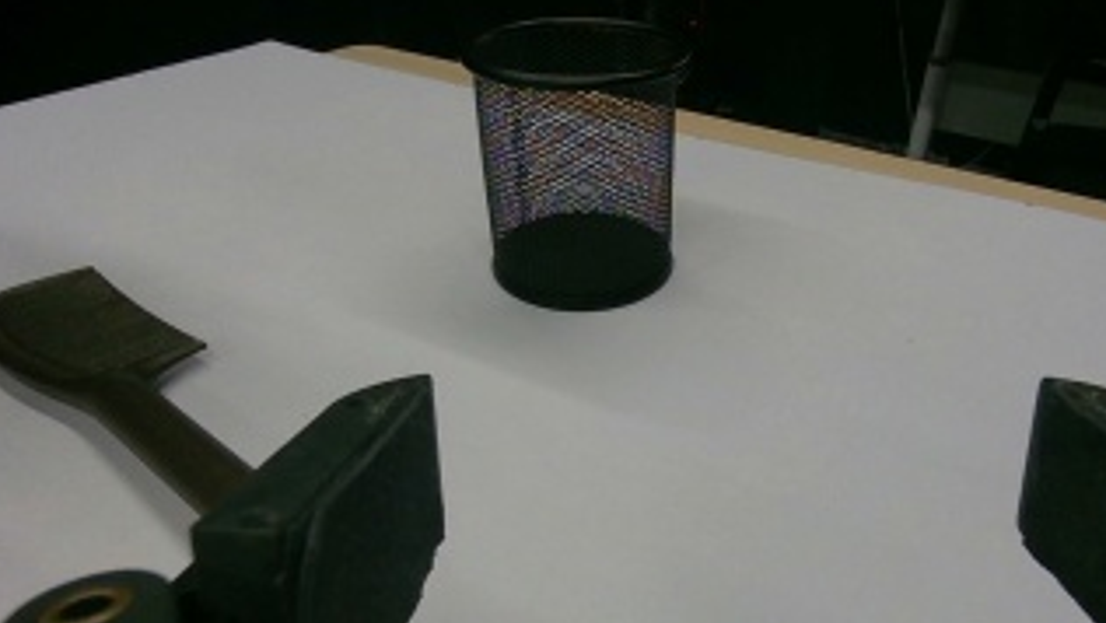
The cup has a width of 7.4cm.
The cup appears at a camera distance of 26.3cm.
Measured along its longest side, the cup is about 12.5cm.
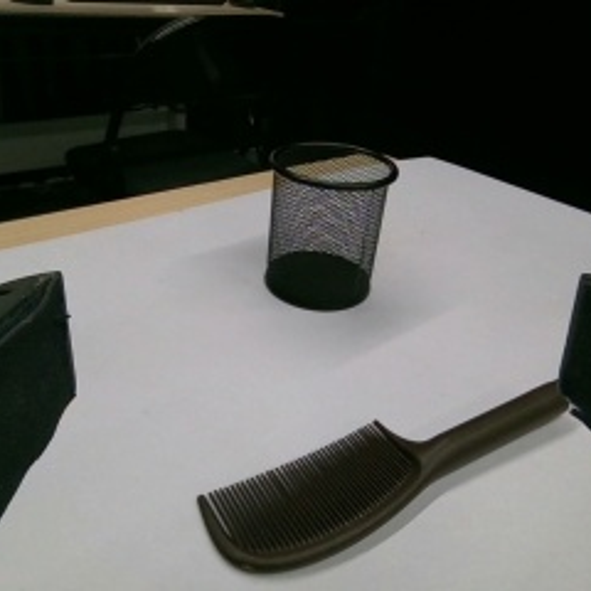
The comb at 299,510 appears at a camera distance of 24.3cm.
